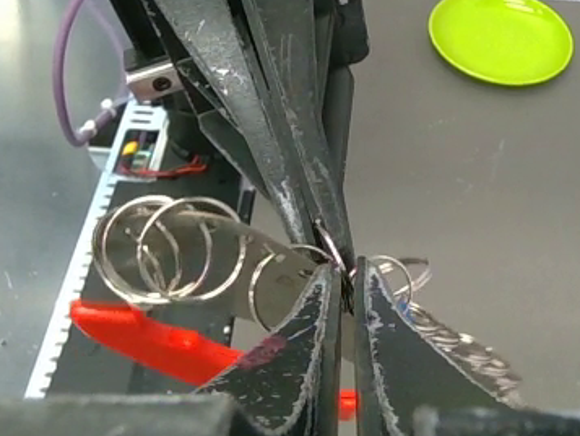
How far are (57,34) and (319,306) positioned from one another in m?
0.613

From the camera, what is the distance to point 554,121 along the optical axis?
58.7 centimetres

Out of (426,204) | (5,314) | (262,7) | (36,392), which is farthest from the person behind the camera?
(426,204)

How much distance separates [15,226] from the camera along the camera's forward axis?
20.86 inches

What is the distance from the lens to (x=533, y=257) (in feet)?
1.654

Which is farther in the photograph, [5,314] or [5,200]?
[5,200]

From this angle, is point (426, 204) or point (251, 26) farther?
point (426, 204)

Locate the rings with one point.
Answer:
[142,251]

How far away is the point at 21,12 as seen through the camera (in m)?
0.679

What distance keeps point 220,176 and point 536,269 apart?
0.274m

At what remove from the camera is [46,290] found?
0.497 m

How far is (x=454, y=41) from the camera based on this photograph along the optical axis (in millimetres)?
640

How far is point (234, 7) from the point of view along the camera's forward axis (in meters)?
0.153

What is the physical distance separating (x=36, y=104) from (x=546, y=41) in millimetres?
507

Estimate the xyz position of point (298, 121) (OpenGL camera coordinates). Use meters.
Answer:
(0.002, 0.023, -0.151)

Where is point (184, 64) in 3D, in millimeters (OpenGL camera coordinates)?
(-30, 44, -186)

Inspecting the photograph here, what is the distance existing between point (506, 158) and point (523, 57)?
0.134 m

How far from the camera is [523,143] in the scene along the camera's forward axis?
572mm
